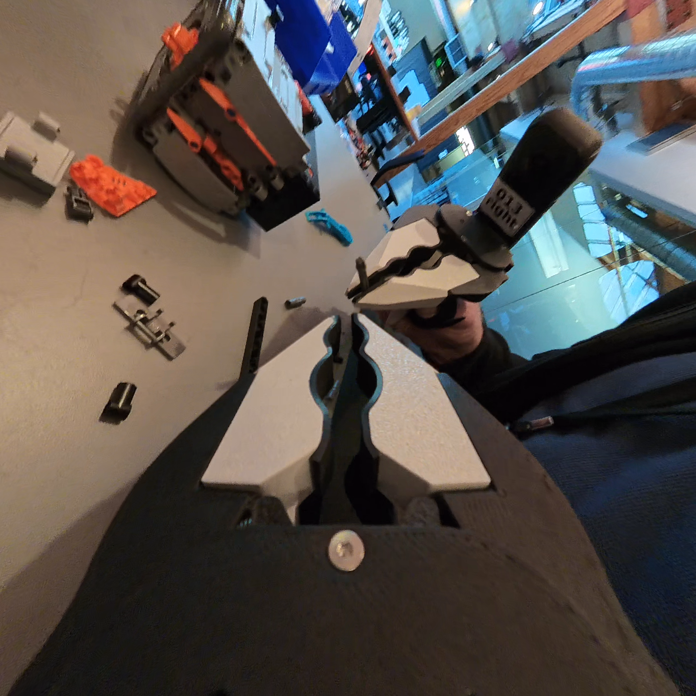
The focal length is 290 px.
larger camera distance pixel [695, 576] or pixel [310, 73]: Pixel [310, 73].
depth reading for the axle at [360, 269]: 17 cm.
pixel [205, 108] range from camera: 18 cm.
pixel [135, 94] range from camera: 21 cm.
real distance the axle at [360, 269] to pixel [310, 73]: 38 cm.
